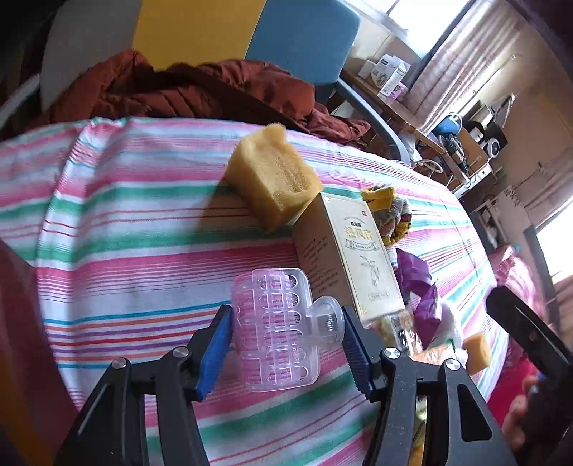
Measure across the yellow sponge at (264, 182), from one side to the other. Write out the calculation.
Real span ≈ 6.2 cm
Edges: (244, 201), (299, 153)
Span in the image = √((299 − 244)² + (201 − 153)²) = 73 px
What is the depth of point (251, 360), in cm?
10.4
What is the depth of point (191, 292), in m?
0.13
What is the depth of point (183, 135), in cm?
19.6
